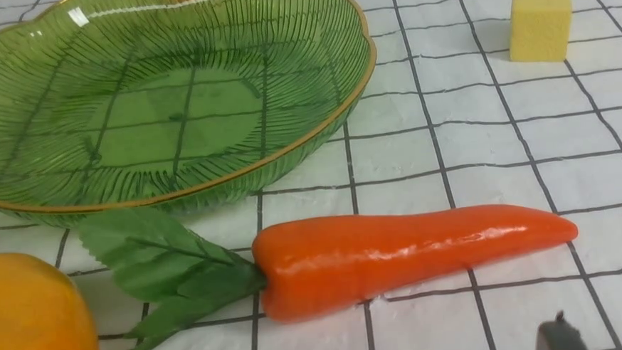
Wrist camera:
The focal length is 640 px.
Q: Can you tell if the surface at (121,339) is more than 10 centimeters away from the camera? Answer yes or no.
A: Yes.
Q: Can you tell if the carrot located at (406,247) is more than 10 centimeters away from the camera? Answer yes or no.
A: Yes.
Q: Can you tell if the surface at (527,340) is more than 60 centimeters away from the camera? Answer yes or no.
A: No.
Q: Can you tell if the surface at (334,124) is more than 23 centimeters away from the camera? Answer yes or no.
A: Yes.
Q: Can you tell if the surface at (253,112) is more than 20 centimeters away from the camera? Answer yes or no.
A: Yes.
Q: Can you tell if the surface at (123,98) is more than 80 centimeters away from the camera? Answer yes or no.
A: No.
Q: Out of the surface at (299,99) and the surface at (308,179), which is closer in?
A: surface at (308,179)
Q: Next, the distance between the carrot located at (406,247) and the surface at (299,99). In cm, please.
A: 17.0
